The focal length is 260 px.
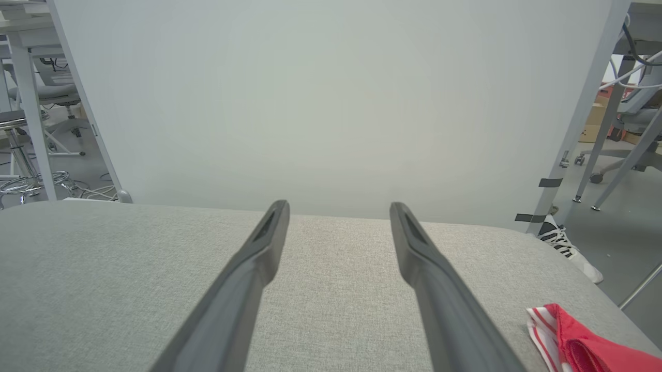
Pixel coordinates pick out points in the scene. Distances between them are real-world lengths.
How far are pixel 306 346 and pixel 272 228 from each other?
0.195 metres

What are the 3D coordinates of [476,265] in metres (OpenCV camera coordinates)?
(0.196, 0.109, 0.339)

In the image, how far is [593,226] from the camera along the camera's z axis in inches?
47.73

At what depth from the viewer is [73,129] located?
2.387 metres

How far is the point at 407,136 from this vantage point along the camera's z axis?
22.18 inches

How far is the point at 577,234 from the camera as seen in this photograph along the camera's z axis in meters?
1.167

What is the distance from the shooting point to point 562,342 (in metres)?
0.210

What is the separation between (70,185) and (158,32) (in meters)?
1.358

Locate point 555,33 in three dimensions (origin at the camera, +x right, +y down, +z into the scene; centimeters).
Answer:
(40.5, -27.2, 43.5)

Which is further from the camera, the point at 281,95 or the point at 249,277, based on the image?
the point at 281,95

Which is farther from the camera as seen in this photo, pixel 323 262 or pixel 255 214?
pixel 255 214

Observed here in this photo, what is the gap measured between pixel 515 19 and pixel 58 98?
3030 mm

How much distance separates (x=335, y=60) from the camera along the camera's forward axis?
0.524 m

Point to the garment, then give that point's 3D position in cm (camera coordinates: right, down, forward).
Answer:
[579,344], at (20.4, 13.1, 19.5)

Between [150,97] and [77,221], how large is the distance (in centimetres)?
36.3

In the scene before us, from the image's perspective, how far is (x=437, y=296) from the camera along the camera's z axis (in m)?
0.068

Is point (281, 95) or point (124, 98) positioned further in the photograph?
point (124, 98)

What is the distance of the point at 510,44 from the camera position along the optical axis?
45.6 cm
